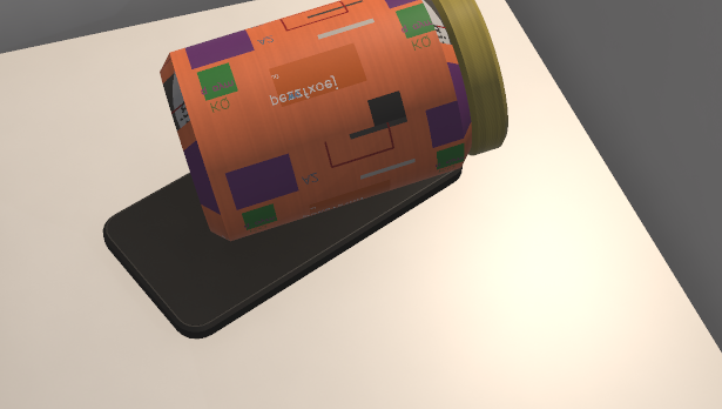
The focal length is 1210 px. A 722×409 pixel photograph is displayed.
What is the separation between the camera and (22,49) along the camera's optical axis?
0.578 metres

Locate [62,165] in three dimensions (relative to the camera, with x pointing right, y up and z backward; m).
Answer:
(-0.132, 0.017, -0.533)

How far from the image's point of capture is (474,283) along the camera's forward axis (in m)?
0.499

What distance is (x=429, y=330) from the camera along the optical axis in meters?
0.483

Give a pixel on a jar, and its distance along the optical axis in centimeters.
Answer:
(336,104), 44.6 centimeters

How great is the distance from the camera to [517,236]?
515mm

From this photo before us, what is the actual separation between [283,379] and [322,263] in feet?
0.183

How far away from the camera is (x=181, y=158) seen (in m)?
0.537

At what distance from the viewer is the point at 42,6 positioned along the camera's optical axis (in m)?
0.563

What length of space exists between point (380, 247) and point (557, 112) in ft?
0.377

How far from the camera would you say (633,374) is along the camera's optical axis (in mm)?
474

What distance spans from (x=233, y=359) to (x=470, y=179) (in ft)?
0.449

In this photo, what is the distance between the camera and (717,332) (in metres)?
0.480

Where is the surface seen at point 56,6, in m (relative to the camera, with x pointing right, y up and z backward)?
(-0.143, 0.093, -0.566)
